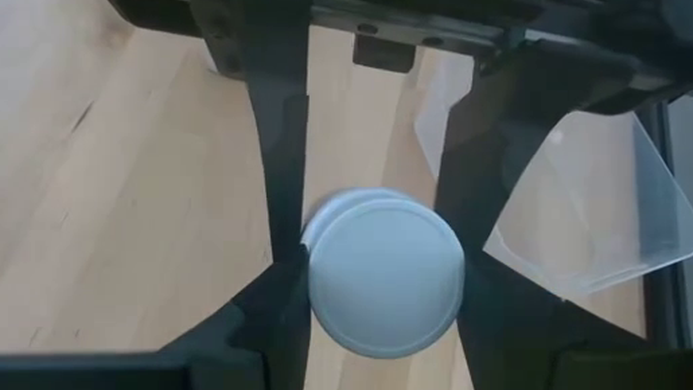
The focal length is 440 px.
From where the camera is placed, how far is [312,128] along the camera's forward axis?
37.1 centimetres

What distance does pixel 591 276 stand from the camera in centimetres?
37.0

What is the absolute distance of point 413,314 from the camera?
103 mm

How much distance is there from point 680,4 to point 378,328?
0.114m

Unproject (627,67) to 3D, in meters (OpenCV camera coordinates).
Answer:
(0.075, -0.034, 0.121)

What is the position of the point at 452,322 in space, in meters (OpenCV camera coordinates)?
(0.022, 0.026, 0.092)

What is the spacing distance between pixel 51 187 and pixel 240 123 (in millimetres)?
144

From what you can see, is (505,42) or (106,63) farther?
(106,63)

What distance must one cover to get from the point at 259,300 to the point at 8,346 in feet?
0.921

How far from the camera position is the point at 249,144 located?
1.153 ft

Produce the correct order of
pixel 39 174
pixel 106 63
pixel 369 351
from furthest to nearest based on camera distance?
pixel 106 63
pixel 39 174
pixel 369 351

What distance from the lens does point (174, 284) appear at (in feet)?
0.977

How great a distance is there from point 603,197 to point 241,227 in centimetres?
32.3

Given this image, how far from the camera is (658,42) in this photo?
0.118 meters

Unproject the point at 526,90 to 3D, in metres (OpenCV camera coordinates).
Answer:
(0.049, -0.028, 0.123)

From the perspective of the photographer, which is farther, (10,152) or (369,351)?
(10,152)

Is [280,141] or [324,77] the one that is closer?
[280,141]

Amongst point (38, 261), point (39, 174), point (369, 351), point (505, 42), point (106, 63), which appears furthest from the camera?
point (106, 63)

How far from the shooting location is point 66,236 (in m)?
0.294

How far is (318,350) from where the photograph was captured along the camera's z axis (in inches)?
11.90

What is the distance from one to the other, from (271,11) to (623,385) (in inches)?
4.06

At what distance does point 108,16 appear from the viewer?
0.369 meters

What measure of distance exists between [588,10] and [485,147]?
0.151ft
